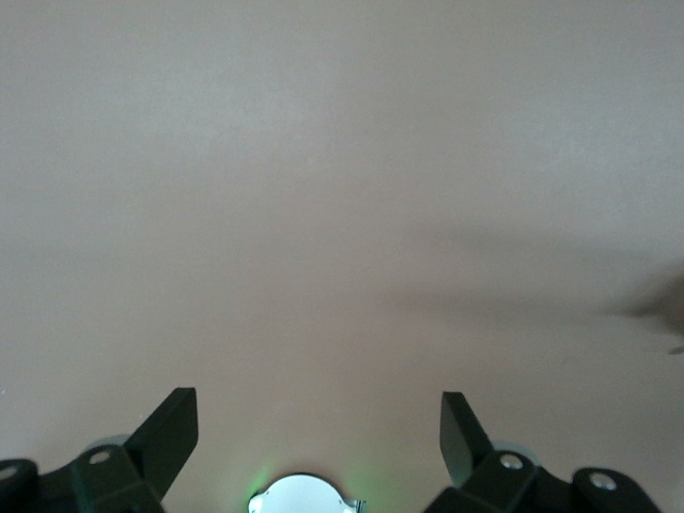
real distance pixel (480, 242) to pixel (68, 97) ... 60.2 cm
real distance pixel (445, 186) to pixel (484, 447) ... 48.4 cm
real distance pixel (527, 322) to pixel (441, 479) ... 29.4 cm
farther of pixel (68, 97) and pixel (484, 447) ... Pixel (68, 97)
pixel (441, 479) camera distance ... 66.7 cm
